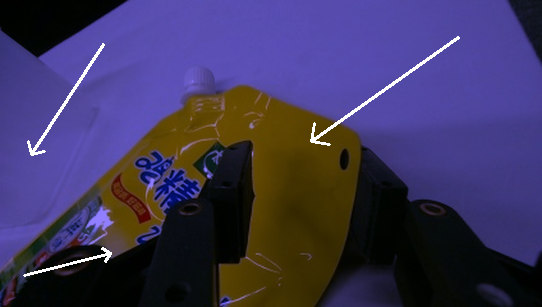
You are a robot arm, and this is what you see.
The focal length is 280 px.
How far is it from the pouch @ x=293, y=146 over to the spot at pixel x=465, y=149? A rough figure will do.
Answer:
6 centimeters.
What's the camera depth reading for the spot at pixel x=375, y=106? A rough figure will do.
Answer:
13 centimeters.
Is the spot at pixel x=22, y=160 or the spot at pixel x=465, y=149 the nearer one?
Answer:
The spot at pixel x=465, y=149.
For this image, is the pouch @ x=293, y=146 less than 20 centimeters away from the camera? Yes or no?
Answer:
Yes.
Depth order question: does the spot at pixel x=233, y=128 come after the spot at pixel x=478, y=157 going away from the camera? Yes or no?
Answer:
Yes.
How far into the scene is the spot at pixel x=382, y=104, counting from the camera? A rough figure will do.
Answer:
13 centimeters.
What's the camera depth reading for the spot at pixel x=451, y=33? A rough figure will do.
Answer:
13 centimeters.
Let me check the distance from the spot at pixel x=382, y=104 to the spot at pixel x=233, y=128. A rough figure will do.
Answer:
8 centimeters.
